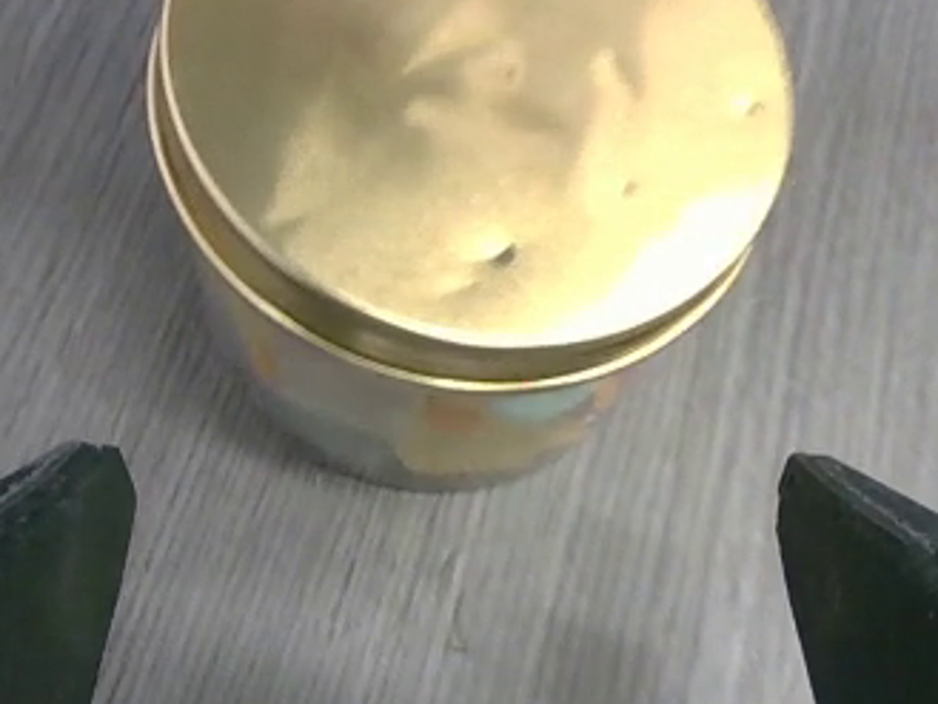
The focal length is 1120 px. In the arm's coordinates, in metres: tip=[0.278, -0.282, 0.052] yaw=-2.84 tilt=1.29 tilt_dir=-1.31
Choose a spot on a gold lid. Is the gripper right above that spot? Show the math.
Gold lid: pixel (480, 89)
Spot straight below the gripper: (425, 543)
Error right in the image ≈ 0.000 m
Error up in the image ≈ 0.041 m
Image right, in the arm's axes = (cos(yaw), sin(yaw)) = (cos(-2.84), sin(-2.84)) = (-0.955, -0.297)
Image up, in the arm's axes = (-sin(yaw), cos(yaw)) = (0.297, -0.955)
Move = error right × image right + error up × image up = 0.000 × (-0.955, -0.297) + 0.041 × (0.297, -0.955) = (0.012, -0.039) m
Goal = tip + move = (0.278, -0.282) + (0.012, -0.039) = (0.290, -0.321) m
Distance to move = √(0.012² + (-0.039)²) = 0.041 m
Lined up (within 0.02 m)? 0.041 ≥ 0.02, so no
